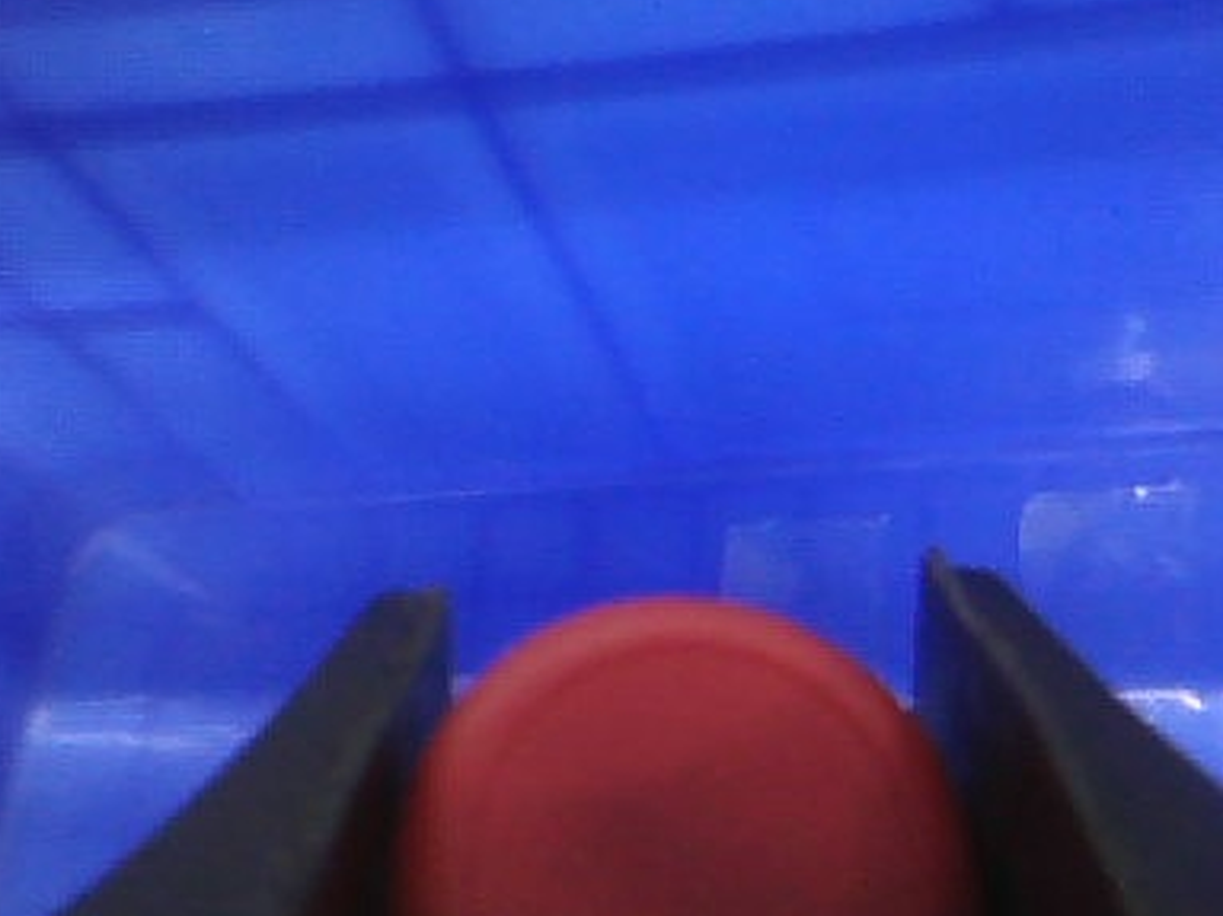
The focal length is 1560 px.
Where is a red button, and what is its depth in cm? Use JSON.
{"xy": [688, 840], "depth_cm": 8.8}
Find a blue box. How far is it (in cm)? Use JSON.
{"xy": [1106, 164], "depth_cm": 20.9}
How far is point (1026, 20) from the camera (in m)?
0.19
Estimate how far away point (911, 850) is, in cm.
8.9
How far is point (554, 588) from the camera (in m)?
0.29
